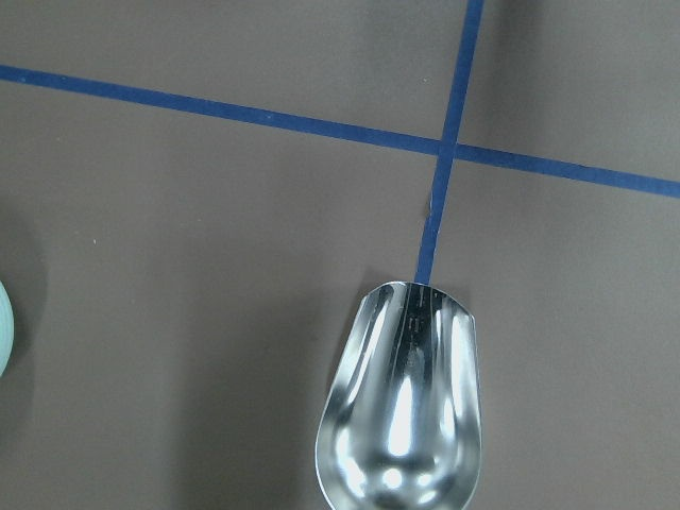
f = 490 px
From the viewpoint of this photo, point (x=628, y=135) is 12.4 in away.
Judging by eye, point (x=145, y=390) is 13.0 in from the camera.
The depth of point (x=497, y=97) is 12.5 in.
In camera coordinates, point (x=423, y=186) has a depth of 12.6 in.
From the viewpoint of this photo, point (x=581, y=437) is 12.6 in away.
distance from point (x=628, y=135) to point (x=497, y=97) is roughly 3.4 in
From the lens, point (x=323, y=402) is about 12.8 in away.
Point (x=423, y=186) lies at a distance from point (x=323, y=402) of about 6.2 in.
